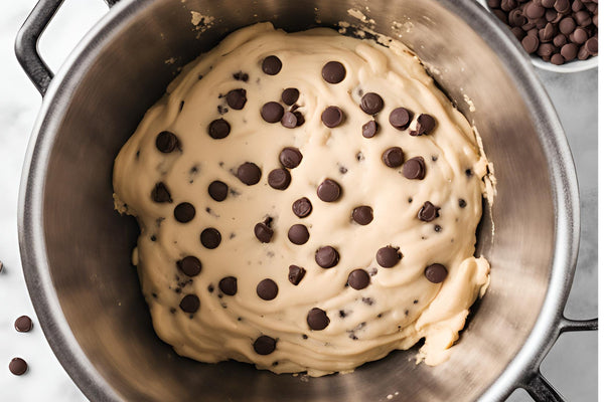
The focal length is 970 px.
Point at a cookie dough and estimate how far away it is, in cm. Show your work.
Position in the image: (304, 204)
Opposite edges: (120, 156), (488, 264)
Apparent span = sqrt((488 - 120)^2 + (264 - 156)^2) = 384 px
Actual span: about 17.0 cm
Depth = focal length * actual span / apparent span = 970 * 17.0 / 384 = 42.9 cm
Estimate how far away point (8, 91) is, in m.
0.483
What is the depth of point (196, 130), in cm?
43.2
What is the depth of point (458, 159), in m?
0.430
